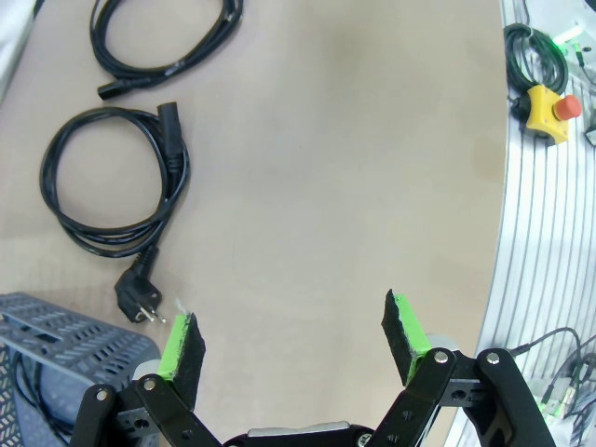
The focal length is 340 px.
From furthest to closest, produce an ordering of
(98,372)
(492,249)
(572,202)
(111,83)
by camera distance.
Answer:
(572,202) → (492,249) → (111,83) → (98,372)

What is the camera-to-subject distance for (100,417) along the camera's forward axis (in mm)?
73

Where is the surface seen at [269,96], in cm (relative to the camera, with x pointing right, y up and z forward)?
(-2.7, 12.2, 29.5)

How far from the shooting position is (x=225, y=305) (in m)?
0.290

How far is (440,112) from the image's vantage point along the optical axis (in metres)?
0.304

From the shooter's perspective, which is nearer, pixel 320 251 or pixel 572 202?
pixel 320 251

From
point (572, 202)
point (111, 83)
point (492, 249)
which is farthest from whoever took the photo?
point (572, 202)

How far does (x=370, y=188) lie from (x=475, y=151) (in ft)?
0.402

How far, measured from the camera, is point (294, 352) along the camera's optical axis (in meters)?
0.292

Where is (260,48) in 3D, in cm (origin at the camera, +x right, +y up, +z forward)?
(-3.7, 17.5, 29.6)

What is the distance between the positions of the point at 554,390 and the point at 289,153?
1.941ft

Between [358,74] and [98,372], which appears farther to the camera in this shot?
[358,74]

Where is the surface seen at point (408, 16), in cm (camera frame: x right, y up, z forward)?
(12.0, 23.2, 30.5)

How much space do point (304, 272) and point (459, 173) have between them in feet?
0.587

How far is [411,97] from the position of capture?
30.2 centimetres

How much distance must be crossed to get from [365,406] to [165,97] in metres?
0.356

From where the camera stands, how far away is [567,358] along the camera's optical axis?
0.456m

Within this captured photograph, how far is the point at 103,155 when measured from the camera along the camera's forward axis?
0.287 m

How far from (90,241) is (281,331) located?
199 millimetres

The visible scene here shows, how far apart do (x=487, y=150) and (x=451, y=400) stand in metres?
0.295

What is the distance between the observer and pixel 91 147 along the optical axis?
11.26 inches

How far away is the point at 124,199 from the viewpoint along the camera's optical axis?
0.942 ft
